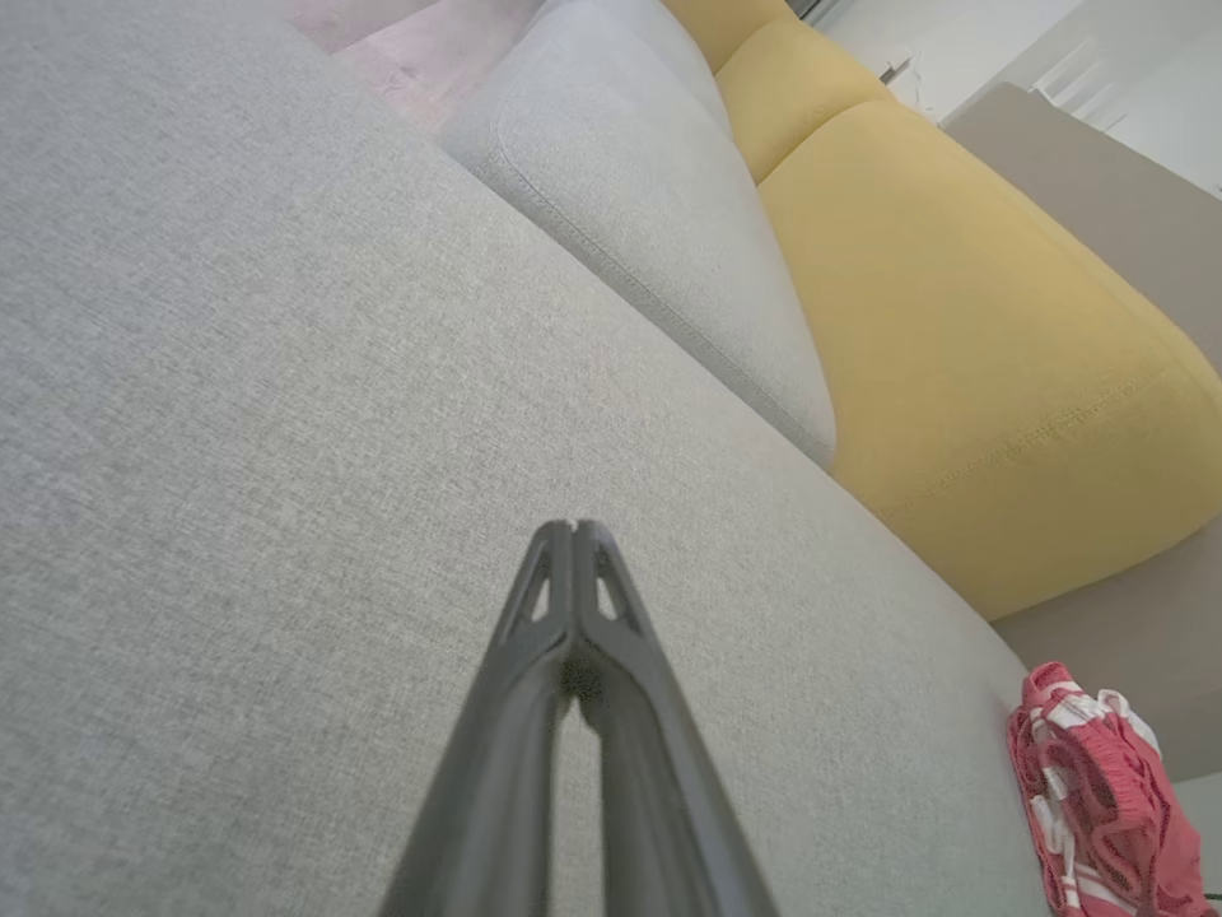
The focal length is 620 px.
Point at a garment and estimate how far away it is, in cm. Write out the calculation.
Position in the image: (1114, 836)
Opposite edges: (1029, 816), (1168, 780)
Size in the image = √((1168 − 1029)² + (816 − 780)²) = 144 px
Real size ≈ 8.5 cm
Depth = focal length × real size ÷ size in the image = 620 × 8.5 ÷ 144 = 36.6 cm
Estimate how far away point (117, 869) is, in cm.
12.1
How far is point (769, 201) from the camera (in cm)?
139.8
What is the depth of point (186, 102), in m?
0.241
